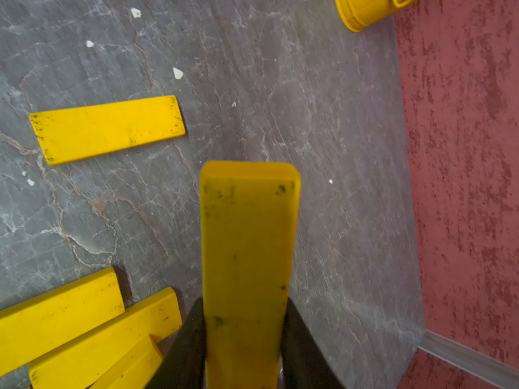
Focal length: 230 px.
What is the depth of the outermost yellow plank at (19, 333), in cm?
13.1
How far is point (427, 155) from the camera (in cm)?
47.1
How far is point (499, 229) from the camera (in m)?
0.417
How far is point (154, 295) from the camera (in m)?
0.185
